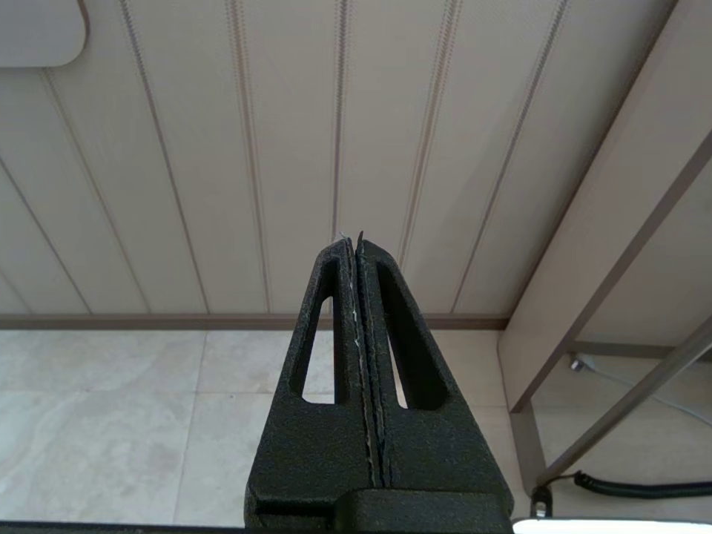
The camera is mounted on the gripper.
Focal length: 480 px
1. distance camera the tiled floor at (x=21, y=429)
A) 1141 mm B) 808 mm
B) 808 mm
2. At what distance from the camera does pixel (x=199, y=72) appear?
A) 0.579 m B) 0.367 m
A) 0.579 m
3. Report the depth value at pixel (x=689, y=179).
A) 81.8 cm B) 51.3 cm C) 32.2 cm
B) 51.3 cm
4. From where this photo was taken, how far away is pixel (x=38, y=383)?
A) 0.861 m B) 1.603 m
A) 0.861 m
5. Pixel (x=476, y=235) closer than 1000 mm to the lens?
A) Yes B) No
A) Yes
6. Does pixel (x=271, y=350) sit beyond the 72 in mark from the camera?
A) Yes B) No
B) No
